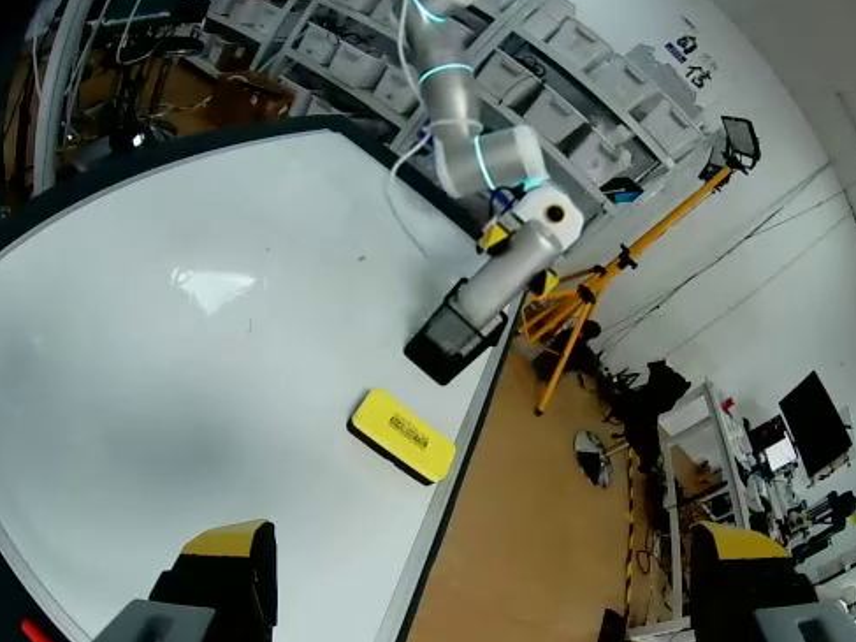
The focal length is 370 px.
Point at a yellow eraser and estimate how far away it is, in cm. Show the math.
Pixel: (382, 423)
Edge pixels: (359, 405), (447, 469)
Size in pixels = √((447 − 359)² + (469 − 405)²) = 109 px
Real size ≈ 10.9 cm
Depth = focal length × real size ÷ size in pixels = 370 × 10.9 ÷ 109 = 37.0 cm
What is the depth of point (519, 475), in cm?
164.9
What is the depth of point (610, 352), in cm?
283.5
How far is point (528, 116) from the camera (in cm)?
156.8
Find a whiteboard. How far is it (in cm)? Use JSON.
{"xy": [183, 315], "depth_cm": 27.4}
